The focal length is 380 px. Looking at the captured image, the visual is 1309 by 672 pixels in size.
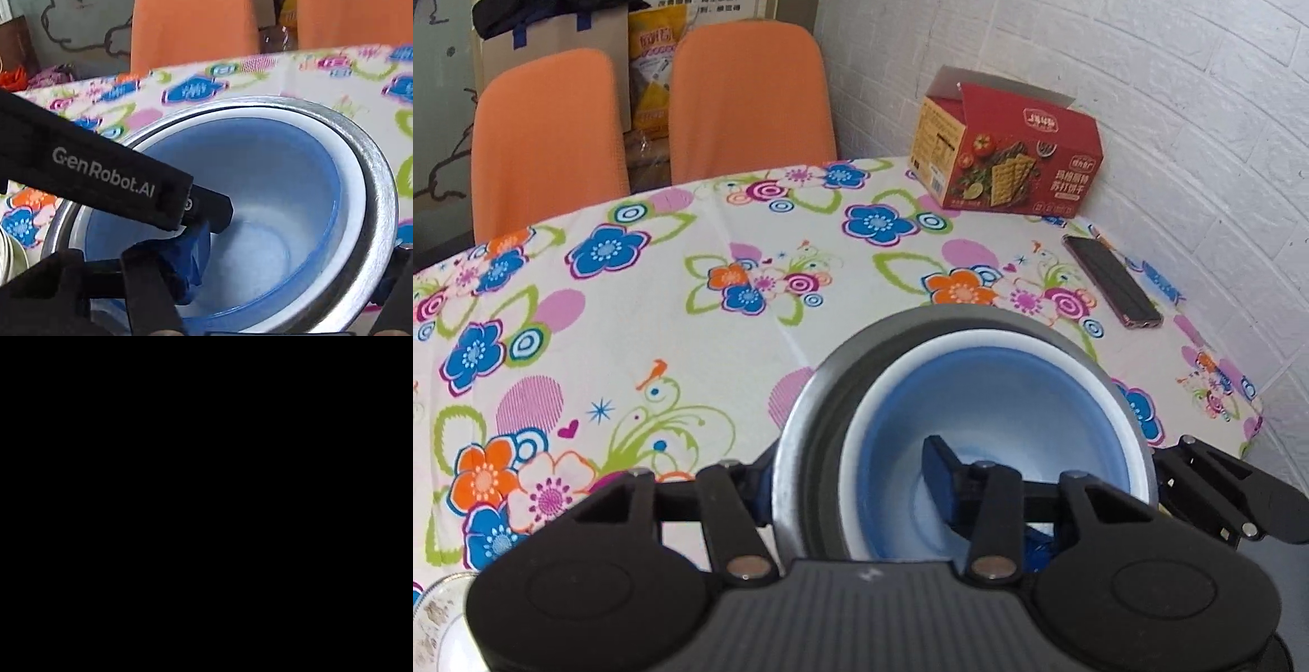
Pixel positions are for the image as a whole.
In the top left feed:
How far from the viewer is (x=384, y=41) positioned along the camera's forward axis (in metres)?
0.844

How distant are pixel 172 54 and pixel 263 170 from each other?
2.944 ft

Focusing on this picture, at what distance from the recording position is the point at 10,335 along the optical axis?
0.058m

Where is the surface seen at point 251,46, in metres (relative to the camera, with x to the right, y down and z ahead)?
(0.104, -0.293, 0.901)

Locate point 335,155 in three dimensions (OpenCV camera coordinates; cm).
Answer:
(4.3, -0.4, 12.7)

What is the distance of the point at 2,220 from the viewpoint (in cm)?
35.5

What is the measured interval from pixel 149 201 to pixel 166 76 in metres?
0.488

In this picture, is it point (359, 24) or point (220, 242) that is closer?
point (220, 242)

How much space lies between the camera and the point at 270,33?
1.168 meters

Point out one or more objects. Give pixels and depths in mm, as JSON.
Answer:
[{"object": "steel bowl", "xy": [378, 188], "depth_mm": 111}, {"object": "blue bowl", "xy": [282, 188], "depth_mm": 158}]

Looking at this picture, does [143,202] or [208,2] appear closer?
[143,202]

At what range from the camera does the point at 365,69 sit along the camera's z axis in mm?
444

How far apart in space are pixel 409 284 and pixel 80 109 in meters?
0.528

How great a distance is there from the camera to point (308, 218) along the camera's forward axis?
14.7 cm

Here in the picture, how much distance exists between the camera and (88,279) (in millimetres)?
92

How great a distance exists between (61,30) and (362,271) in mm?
1856

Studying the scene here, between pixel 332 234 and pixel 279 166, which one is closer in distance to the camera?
pixel 332 234

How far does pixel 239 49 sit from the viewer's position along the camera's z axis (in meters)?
0.912
